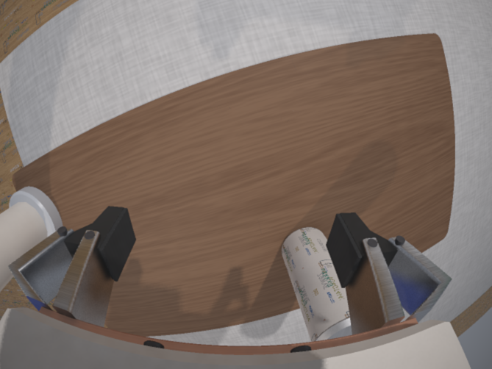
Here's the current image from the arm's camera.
Figure out the three-component gripper-frame offset to the can near (316, 284).
1: 7 cm to the right, 8 cm up and 3 cm forward
2: 7 cm to the left, 8 cm down and 3 cm forward
3: 7 cm to the right, 8 cm down and 3 cm forward
4: 7 cm to the left, 8 cm up and 3 cm forward
Answer:
3
How far back from the lens is the point at (280, 301)?
1: 60 cm
2: 28 cm
Answer:
2
Need the left-right offset of the point at (9, 109) wrt the fingertips.
1: 28 cm to the left
2: 28 cm to the right
Answer:
1
As the gripper's camera sees it, which way, up or down, to aim at the point at (280, 301)?
1: down
2: up
Answer:
1
Report the horizontal and vertical correction that brings the gripper in line with the point at (138, 295).
1: 13 cm to the right and 21 cm down
2: 13 cm to the left and 21 cm up
3: 13 cm to the right and 21 cm up
4: 13 cm to the left and 21 cm down
Answer:
4
